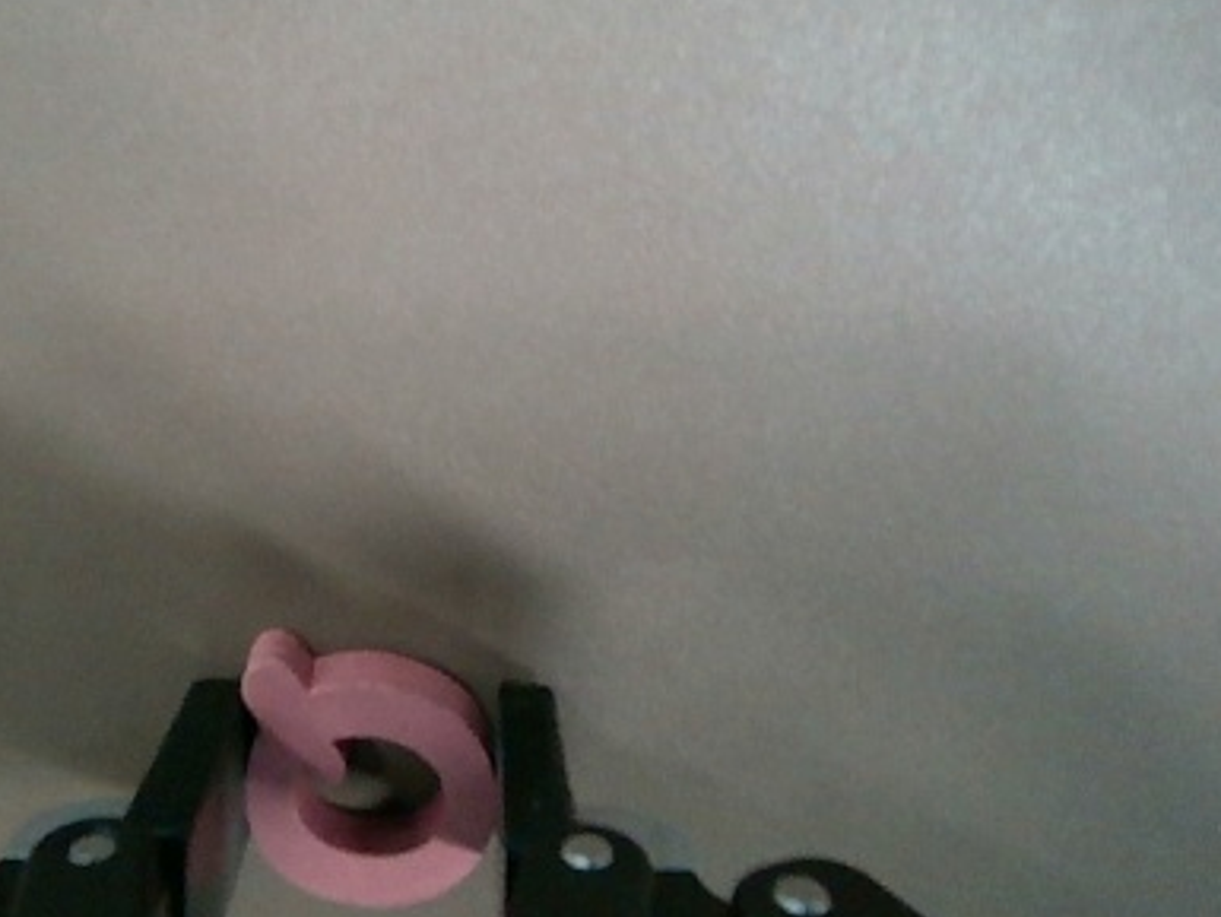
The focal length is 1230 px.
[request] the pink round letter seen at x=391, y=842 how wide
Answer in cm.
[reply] Approximately 2.9 centimeters.
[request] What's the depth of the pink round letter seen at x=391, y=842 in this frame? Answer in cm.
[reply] Approximately 14.7 centimeters.
